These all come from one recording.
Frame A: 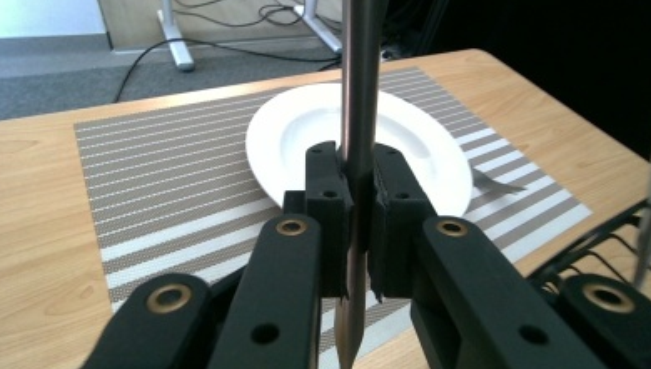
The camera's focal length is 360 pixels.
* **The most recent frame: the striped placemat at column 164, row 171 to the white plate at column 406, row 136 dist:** 9.5 inches
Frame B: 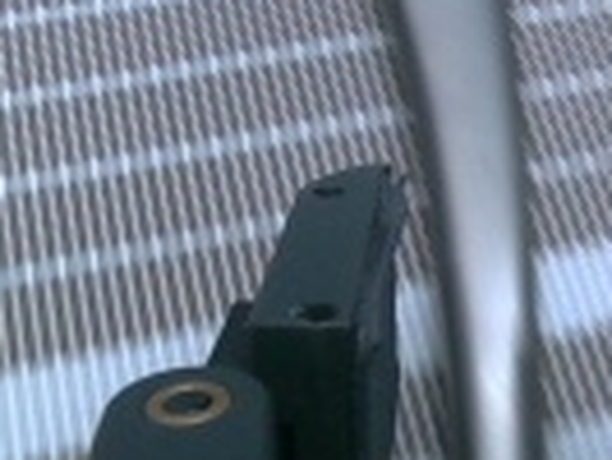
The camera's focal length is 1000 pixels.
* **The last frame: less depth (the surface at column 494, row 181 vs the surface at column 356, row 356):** the surface at column 356, row 356
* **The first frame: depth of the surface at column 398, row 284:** 3.3 inches
